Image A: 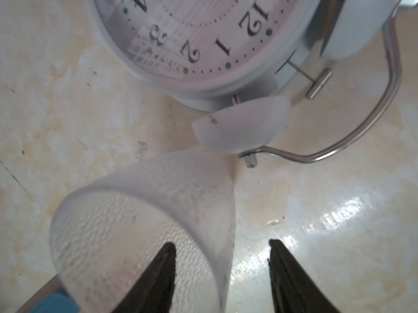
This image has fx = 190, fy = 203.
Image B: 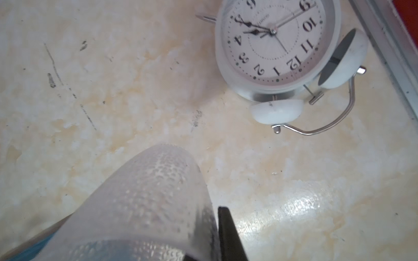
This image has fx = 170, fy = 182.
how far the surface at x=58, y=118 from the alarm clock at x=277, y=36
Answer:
321 mm
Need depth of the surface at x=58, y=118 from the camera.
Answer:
269 mm
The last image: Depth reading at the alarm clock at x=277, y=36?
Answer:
150 mm
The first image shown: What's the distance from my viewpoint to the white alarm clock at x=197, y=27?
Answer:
82 mm
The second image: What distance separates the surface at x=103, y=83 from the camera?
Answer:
246 mm
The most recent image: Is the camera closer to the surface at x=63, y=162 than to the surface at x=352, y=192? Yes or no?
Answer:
no
